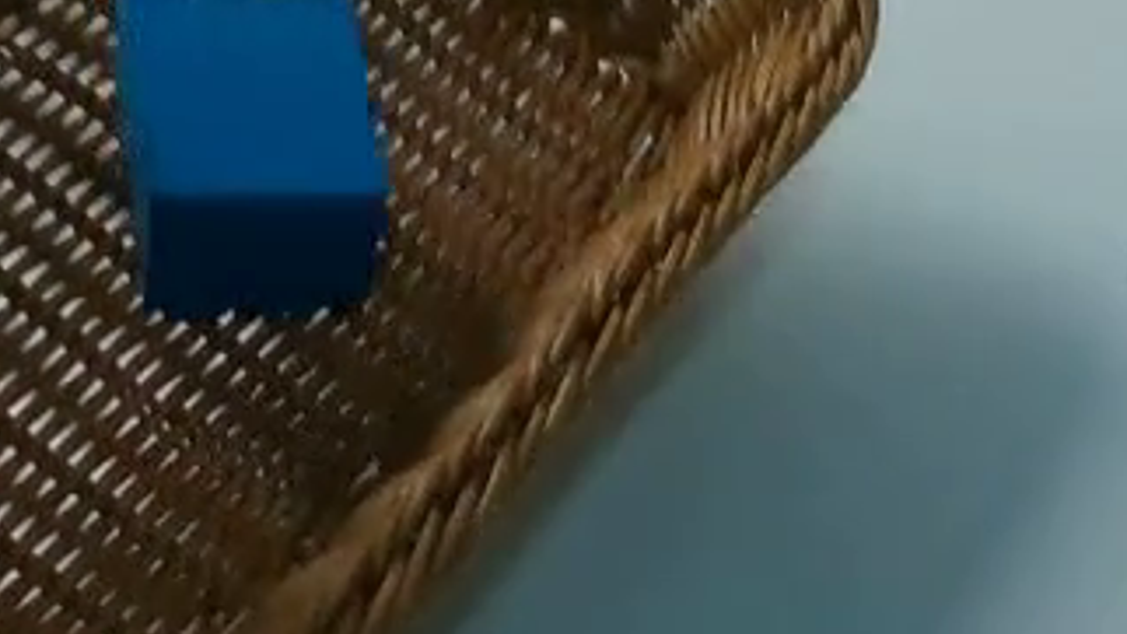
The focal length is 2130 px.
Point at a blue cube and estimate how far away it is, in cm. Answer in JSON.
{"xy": [250, 141], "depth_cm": 46.5}
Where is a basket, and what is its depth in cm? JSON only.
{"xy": [47, 544], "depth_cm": 46.6}
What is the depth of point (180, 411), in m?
0.49
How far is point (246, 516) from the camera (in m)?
0.48
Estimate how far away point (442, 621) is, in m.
0.52
